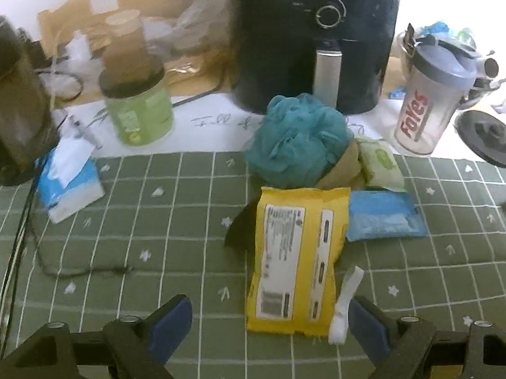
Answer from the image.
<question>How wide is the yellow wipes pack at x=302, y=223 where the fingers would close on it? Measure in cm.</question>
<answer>7.2</answer>
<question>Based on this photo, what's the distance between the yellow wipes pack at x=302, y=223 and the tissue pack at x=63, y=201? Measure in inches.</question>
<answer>12.0</answer>
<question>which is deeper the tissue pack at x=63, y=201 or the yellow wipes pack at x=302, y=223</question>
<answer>tissue pack</answer>
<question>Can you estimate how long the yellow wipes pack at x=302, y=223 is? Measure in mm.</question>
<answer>140</answer>
